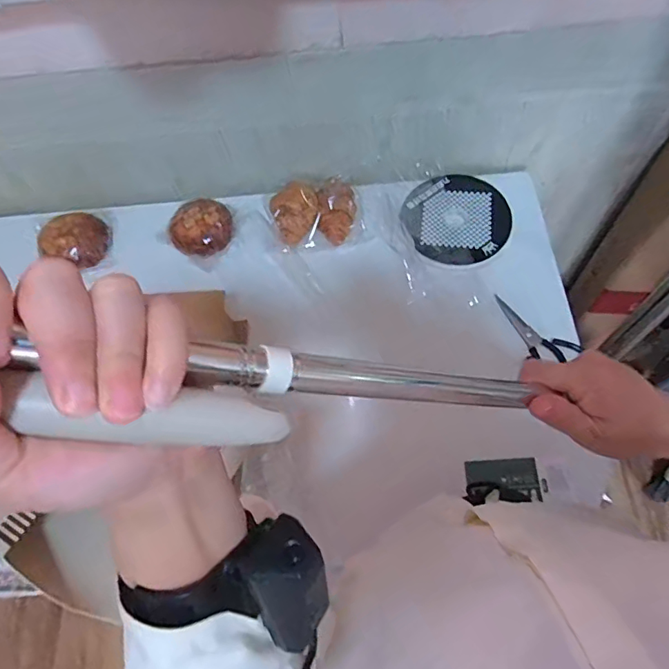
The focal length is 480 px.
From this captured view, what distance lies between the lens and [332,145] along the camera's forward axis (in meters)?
0.763

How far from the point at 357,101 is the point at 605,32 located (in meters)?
0.337

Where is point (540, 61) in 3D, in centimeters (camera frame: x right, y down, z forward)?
(28.4, -37.6, 63.8)

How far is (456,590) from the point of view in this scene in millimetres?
256

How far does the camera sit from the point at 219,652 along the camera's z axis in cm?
23.4

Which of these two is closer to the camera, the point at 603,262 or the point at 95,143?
the point at 95,143

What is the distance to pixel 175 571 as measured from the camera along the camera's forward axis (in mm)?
227

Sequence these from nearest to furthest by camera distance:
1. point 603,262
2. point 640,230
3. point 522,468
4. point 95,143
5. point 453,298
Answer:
point 522,468 < point 453,298 < point 95,143 < point 640,230 < point 603,262

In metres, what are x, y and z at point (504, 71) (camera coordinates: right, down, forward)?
(0.239, -0.371, 0.656)

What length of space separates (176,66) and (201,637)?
67.3 cm

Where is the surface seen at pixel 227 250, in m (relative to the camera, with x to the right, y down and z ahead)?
(-0.173, -0.139, 0.797)

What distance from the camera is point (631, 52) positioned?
63.7 cm

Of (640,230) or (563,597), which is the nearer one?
(563,597)

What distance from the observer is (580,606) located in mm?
221

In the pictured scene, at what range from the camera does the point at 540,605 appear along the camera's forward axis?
0.226 metres

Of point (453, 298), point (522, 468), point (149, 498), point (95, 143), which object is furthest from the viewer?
point (95, 143)

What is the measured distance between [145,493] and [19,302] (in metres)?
0.089

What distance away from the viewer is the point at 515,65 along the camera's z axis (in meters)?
0.645

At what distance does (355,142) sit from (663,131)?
518 mm

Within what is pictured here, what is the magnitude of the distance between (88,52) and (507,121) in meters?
0.594

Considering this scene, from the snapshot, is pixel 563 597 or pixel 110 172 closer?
pixel 563 597

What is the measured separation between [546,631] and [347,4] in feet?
2.109

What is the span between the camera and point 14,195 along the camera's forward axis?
85.9 cm
